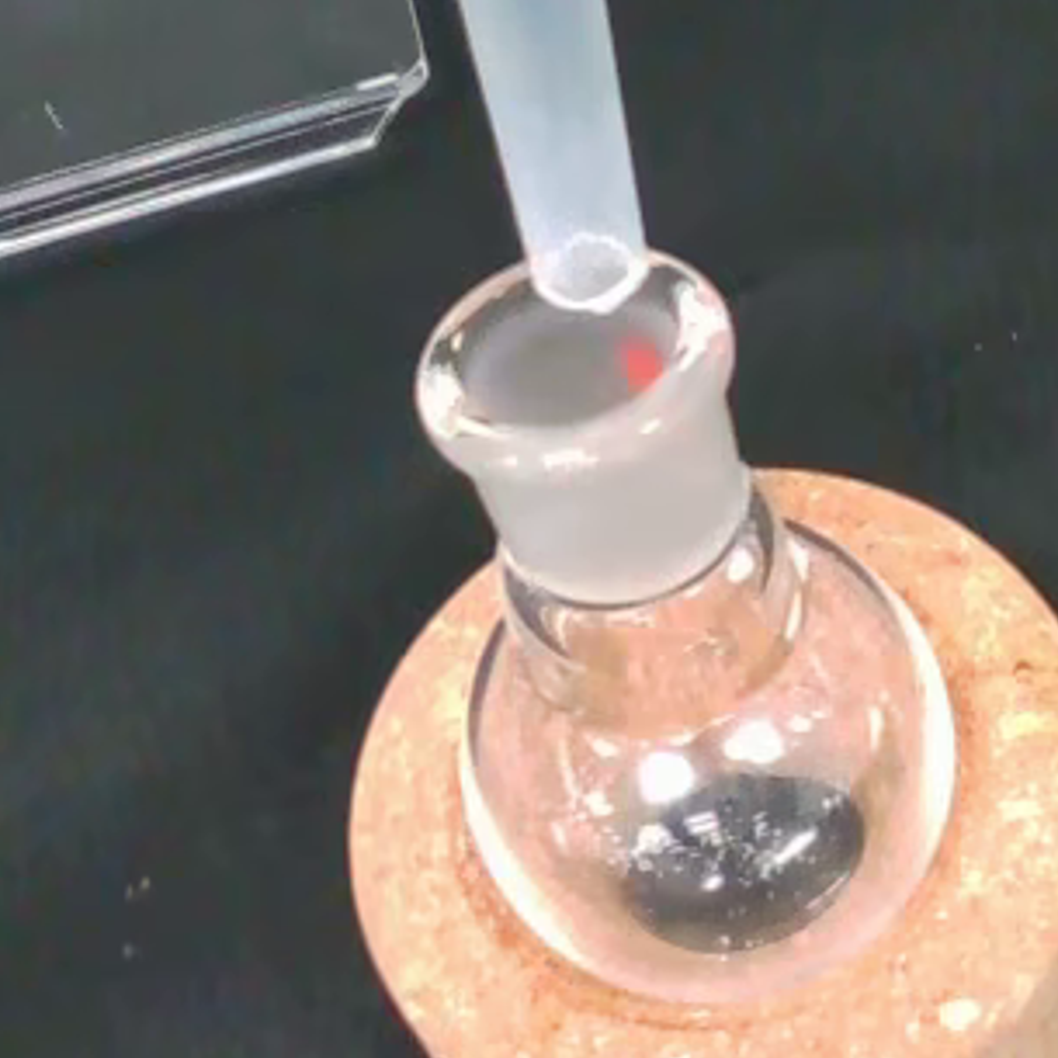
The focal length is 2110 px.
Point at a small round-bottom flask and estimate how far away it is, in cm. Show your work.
Location: (709, 723)
Opposite edges: (488, 650), (899, 604)
Size in the image = sqrt((899 - 488)^2 + (650 - 604)^2) = 414 px
Real size ≈ 4.1 cm
Depth = focal length * real size / size in the image = 2110 * 4.1 / 414 = 20.9 cm
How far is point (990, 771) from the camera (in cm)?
21.0
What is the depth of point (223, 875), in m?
0.254
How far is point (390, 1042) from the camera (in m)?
0.236
